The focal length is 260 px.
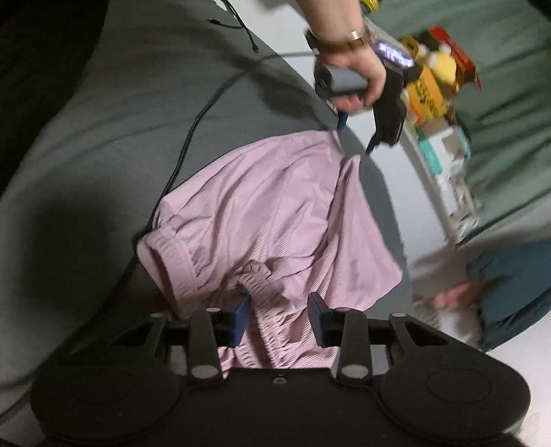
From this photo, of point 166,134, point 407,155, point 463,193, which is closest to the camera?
point 166,134

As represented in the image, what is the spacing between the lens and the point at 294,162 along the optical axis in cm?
32.5

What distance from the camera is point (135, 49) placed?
17.9 centimetres

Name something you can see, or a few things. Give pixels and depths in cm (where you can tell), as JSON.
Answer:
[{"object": "black cable", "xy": [190, 134]}, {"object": "grey bed sheet", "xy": [113, 137], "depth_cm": 14.8}]

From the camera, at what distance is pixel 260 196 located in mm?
249

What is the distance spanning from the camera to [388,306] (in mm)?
429

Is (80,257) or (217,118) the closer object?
(80,257)

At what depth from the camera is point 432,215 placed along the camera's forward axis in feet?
3.34

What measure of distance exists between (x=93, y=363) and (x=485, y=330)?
1.60 meters

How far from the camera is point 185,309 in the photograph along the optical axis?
151 millimetres

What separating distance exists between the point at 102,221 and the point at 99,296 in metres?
0.05

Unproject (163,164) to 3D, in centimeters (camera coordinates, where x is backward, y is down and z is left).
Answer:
(-17.8, -5.8, 9.2)

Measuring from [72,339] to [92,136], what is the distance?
0.13 meters

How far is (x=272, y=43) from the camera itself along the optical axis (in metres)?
0.47

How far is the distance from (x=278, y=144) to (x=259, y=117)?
4.6 centimetres

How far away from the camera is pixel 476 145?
1134mm

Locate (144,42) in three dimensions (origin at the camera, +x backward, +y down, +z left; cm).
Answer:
(-19.1, -21.9, 15.2)

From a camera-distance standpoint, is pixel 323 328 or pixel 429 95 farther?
pixel 429 95
